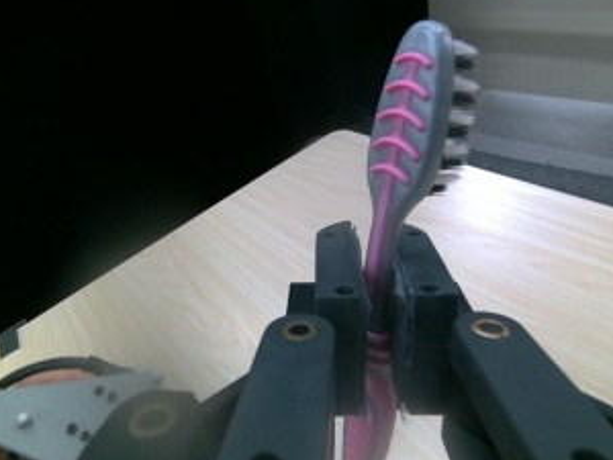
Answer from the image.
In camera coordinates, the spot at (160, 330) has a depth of 468 millimeters.
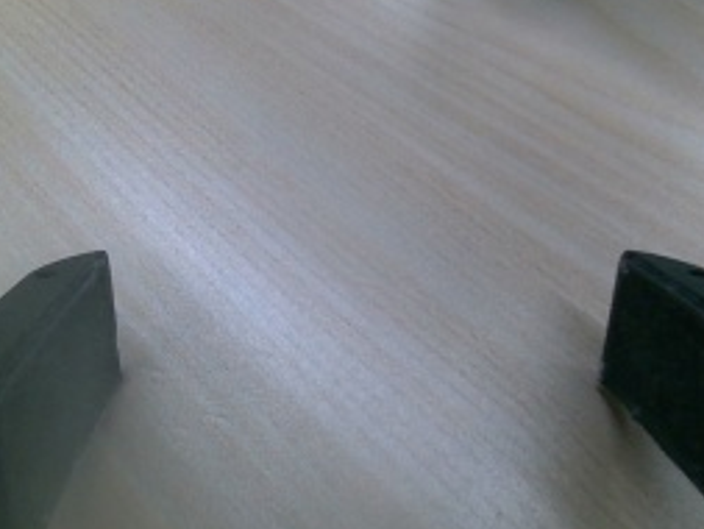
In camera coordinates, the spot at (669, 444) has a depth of 81 millimeters.
